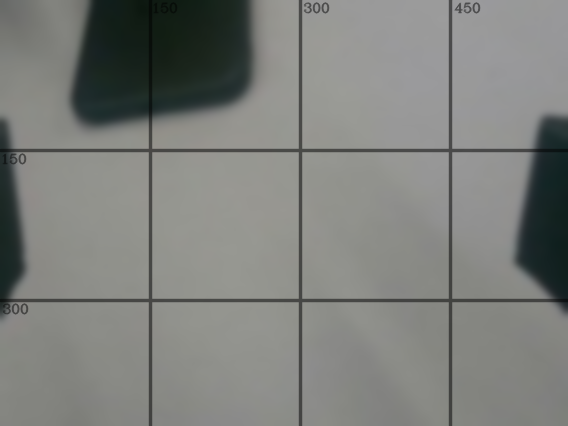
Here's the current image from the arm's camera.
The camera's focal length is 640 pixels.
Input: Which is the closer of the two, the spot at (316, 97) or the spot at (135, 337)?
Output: The spot at (135, 337).
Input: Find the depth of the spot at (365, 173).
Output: 222 millimetres.
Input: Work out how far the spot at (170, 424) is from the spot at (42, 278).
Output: 75 millimetres.
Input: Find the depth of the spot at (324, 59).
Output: 252 millimetres.
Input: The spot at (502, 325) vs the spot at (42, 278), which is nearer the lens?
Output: The spot at (502, 325).
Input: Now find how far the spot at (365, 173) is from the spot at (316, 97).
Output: 40 millimetres.
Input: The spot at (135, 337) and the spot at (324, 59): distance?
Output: 129 millimetres.
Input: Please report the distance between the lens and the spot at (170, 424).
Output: 192 millimetres.
